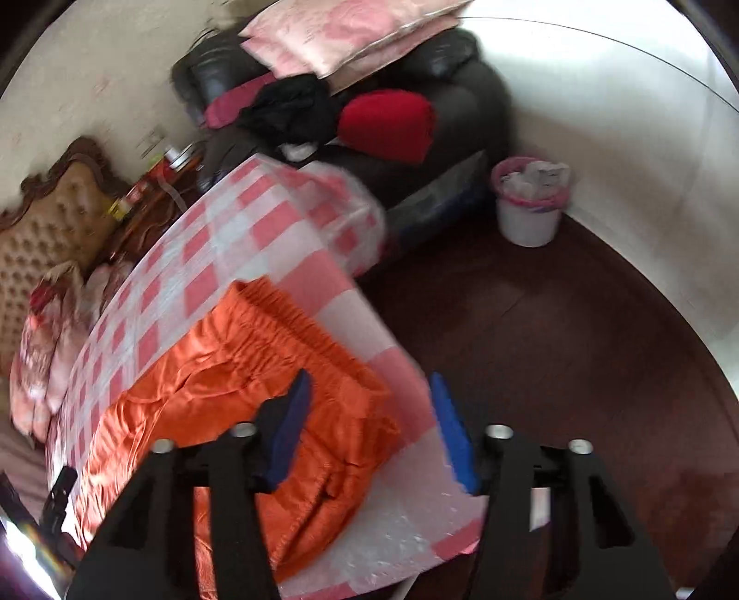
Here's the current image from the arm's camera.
In camera coordinates, the gathered elastic waistband located at <296, 333> has a depth of 16.5 cm.
The depth of the floor located at <554, 360> is 63.6 cm.
Relative to the camera, the spot at <415, 303> sits at a depth of 86.1 cm.
